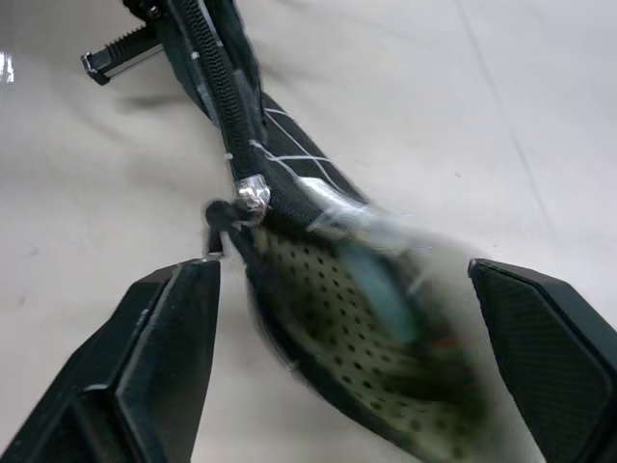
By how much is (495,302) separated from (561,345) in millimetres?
24

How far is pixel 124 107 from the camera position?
0.224 metres

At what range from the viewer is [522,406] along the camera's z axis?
0.261ft

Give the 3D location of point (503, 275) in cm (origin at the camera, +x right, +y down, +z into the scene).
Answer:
(4.6, 1.0, 8.8)

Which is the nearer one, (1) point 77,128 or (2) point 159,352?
(2) point 159,352

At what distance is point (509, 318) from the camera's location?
85mm

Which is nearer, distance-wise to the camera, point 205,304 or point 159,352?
point 159,352

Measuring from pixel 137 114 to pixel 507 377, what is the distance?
226mm

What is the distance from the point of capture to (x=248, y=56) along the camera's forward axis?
159 millimetres

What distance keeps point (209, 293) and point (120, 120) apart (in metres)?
0.174

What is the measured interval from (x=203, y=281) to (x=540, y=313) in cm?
7.1

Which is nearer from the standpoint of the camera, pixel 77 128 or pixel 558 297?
pixel 558 297

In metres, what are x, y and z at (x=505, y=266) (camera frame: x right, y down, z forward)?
(0.049, 0.009, 0.092)

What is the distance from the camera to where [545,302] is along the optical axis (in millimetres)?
73

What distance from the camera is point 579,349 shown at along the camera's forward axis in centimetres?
6.3

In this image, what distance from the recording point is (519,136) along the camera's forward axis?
0.338 metres

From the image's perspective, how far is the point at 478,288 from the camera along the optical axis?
100 mm
